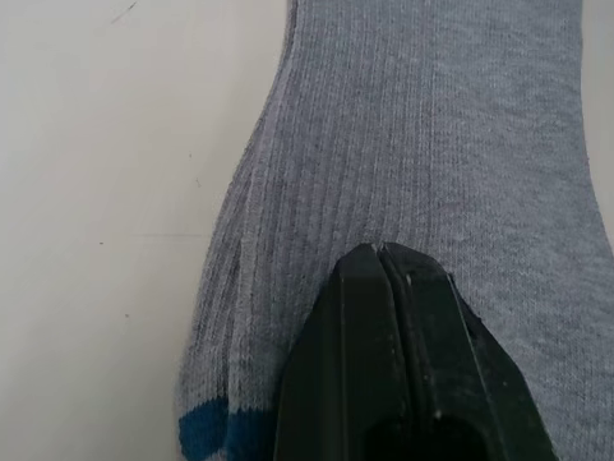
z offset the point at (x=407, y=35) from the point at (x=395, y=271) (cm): 4.7
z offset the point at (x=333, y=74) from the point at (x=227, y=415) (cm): 4.1
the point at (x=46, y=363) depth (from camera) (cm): 9.1
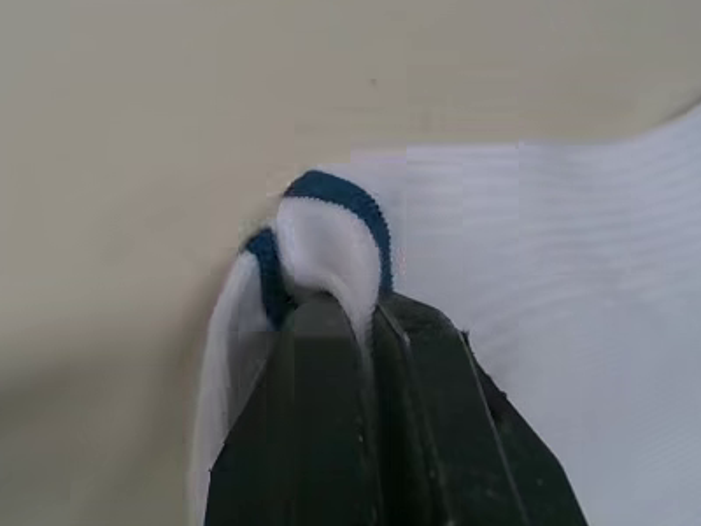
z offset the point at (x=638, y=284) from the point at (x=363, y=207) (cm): 2.3
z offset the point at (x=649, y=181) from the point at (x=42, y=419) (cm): 5.4
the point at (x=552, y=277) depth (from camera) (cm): 12.1
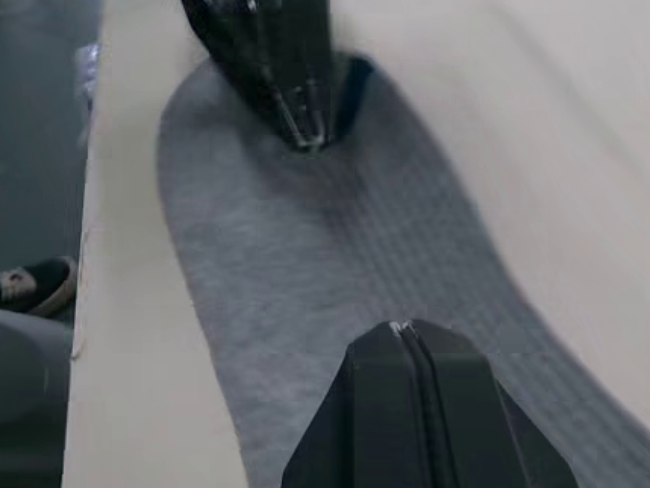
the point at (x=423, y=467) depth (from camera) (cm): 6.0
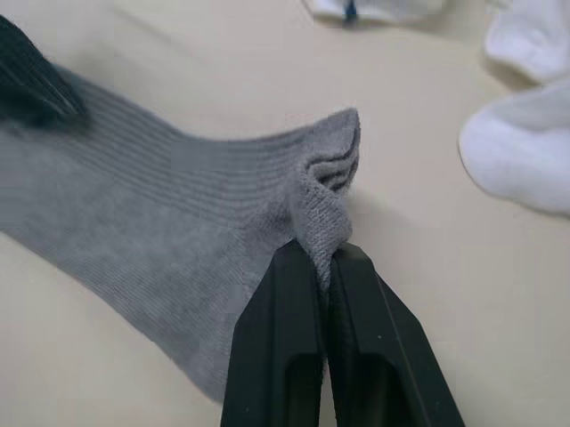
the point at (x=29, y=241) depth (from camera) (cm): 13.6
